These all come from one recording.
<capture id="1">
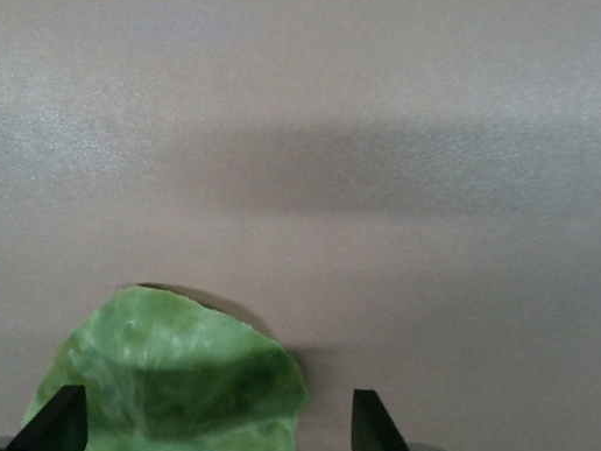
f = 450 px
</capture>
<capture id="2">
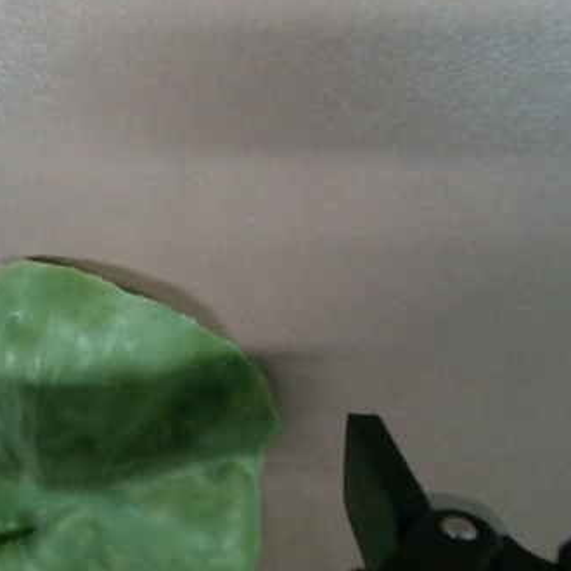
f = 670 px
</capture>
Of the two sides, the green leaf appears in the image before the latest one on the left.
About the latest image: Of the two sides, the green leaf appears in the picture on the left.
